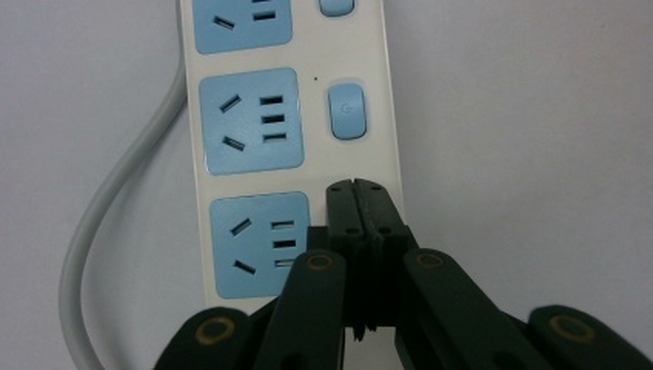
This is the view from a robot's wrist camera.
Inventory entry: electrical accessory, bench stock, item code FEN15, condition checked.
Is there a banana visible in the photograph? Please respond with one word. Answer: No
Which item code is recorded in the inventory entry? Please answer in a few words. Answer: Item code FEN15
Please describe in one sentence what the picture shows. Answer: A dark gripper is positioned over a white power strip with blue outlet panels and blue switches, which lies on a pale surface with a grey cord beside it.
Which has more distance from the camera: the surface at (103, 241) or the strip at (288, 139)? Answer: The surface at (103, 241)
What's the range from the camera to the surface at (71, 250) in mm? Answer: 135 mm
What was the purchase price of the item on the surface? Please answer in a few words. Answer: The photo cannot show that.
